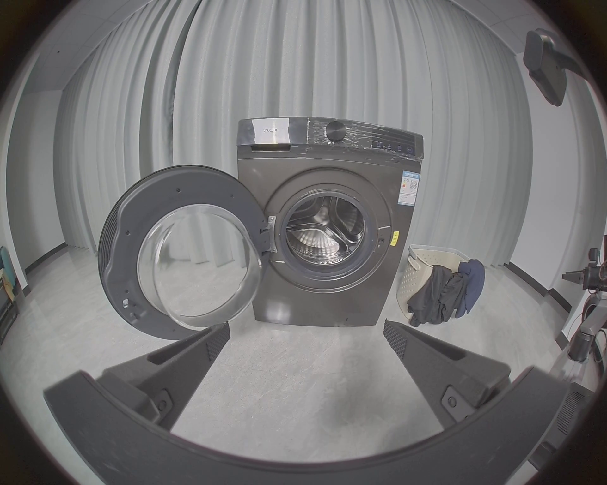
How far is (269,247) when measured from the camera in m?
0.528

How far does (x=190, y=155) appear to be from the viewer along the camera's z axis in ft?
2.817

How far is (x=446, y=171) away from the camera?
2.726 feet

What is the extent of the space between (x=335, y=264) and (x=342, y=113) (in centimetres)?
85.2

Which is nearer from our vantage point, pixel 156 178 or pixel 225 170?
pixel 156 178

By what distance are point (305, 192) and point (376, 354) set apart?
28.47 inches

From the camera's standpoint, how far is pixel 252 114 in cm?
77.5

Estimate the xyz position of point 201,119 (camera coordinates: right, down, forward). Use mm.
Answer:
(-610, -738, 745)

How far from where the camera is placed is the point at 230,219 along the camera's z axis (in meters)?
0.382

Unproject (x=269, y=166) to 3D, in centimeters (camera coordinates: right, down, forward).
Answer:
(-10.1, -22.7, 46.5)

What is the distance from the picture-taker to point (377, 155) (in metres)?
0.429

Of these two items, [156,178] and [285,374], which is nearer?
[156,178]

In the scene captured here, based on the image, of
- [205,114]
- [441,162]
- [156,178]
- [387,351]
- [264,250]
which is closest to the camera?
[156,178]

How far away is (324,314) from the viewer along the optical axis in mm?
686

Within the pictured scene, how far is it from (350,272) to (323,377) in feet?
1.376

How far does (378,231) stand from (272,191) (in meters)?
0.380

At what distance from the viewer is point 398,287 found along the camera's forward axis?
101.0 cm

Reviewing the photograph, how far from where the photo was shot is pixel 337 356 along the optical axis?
1.957ft

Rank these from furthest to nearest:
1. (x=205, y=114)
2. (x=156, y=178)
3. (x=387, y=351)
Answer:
(x=205, y=114) → (x=387, y=351) → (x=156, y=178)

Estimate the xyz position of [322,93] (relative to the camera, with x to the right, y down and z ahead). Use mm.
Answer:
(114, -868, 751)

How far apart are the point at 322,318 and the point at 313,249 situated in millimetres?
331

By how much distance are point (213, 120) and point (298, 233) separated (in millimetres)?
884
